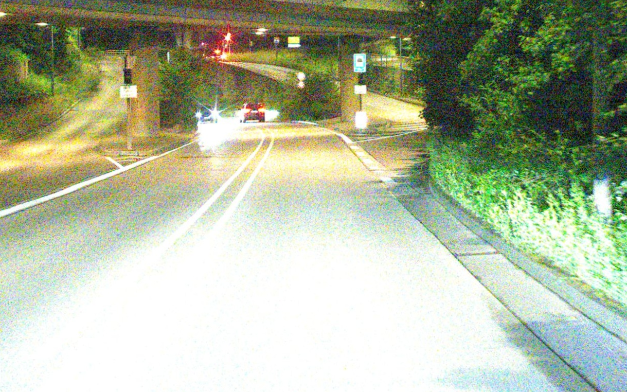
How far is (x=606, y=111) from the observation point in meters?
20.6

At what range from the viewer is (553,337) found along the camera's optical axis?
41.7 feet

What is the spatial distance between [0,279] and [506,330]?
6.03 meters

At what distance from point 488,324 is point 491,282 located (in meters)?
3.55

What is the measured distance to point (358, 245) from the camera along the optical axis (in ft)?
71.5

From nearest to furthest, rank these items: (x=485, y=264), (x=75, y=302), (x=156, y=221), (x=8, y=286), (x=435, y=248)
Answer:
(x=75, y=302) < (x=8, y=286) < (x=485, y=264) < (x=435, y=248) < (x=156, y=221)

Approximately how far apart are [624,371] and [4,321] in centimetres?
513

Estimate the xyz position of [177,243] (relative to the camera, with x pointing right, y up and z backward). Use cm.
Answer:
(-169, -58, -2187)

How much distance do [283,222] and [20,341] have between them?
13687mm

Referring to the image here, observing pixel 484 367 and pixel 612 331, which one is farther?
pixel 612 331

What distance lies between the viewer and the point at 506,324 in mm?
13655

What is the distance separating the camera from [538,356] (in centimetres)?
1174

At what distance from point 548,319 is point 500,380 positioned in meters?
3.33

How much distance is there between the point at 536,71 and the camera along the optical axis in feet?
71.7

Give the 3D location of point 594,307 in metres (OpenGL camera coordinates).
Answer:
(2.29, -0.90, -14.33)

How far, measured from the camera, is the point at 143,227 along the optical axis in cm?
2499

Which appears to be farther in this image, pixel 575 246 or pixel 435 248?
pixel 435 248

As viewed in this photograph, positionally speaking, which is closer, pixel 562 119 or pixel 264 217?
pixel 562 119

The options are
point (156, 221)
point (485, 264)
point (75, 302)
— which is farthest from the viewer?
point (156, 221)

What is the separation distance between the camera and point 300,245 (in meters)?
21.8

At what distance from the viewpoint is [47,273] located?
697 inches

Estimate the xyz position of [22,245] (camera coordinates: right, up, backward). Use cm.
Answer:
(-356, -60, -2159)

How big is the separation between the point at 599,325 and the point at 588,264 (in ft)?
8.09
